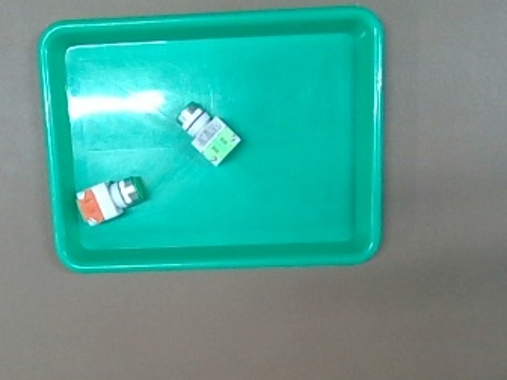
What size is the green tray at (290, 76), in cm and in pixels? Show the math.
Physical size ≈ 33.5 cm
Edges: (48, 149), (380, 133)
Size in pixels = √((380 - 48)² + (149 - 133)²) = 332 px
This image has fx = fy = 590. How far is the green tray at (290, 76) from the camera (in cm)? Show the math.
Distance = focal length × physical size / size in pixels = 590 × 33.5 / 332 = 59.5 cm
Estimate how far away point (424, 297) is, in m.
0.635
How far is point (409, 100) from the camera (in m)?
0.594
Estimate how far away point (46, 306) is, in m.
0.649
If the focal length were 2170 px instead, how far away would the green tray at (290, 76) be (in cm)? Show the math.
Distance = focal length × physical size / size in pixels = 2170 × 33.5 / 332 = 219.0 cm
